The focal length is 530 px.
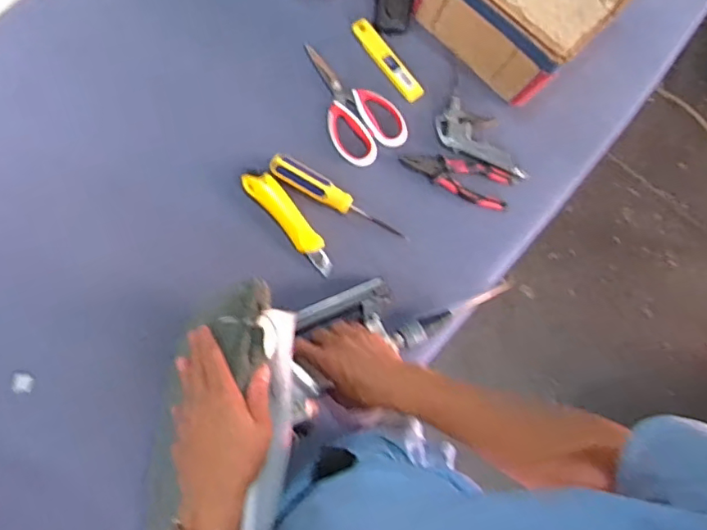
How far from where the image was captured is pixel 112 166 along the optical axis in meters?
0.71

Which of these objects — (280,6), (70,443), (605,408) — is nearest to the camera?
(70,443)

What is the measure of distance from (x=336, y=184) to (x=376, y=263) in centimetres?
12.0

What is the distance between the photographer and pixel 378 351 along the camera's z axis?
0.60m

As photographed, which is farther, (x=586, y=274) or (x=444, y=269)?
(x=586, y=274)

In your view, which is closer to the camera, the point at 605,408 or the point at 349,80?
the point at 349,80

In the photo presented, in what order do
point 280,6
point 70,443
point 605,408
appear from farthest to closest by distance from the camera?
point 605,408, point 280,6, point 70,443

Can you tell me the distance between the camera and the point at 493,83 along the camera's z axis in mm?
770

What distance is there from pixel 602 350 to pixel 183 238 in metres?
1.21

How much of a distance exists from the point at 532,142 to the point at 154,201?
533 millimetres

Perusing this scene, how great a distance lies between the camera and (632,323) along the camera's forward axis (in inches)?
60.69

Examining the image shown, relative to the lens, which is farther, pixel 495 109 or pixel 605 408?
pixel 605 408

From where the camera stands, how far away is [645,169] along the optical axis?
5.148 ft

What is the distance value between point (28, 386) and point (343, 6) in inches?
26.21

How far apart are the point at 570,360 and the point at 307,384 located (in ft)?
3.46

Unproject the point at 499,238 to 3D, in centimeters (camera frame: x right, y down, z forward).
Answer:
(19.4, -3.8, 75.6)

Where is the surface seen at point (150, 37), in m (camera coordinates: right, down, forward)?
(-0.305, -0.342, 0.748)

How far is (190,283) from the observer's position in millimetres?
709

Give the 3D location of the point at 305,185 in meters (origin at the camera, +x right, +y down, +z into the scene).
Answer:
(-0.066, -0.106, 0.697)

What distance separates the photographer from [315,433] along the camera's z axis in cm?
67.9

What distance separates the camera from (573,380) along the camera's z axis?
1.48 metres

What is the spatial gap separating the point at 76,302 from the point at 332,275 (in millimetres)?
348

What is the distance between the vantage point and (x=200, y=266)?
0.71m
